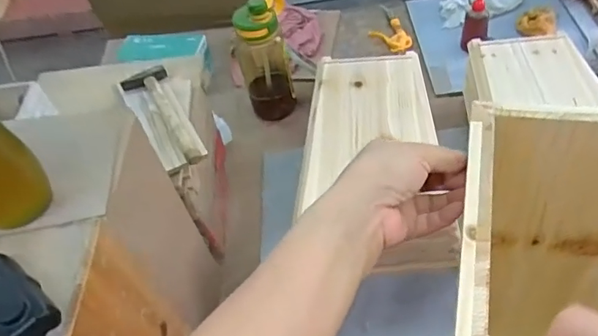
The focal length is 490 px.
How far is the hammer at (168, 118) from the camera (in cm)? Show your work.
Opposite edges: (137, 73), (194, 164)
Actual span across the view ≈ 16.9 cm
Apparent span = √((194 - 137)² + (164 - 73)²) = 107 px
Distance from the camera = focal length · actual span / apparent span = 490 · 16.9 / 107 = 77.4 cm
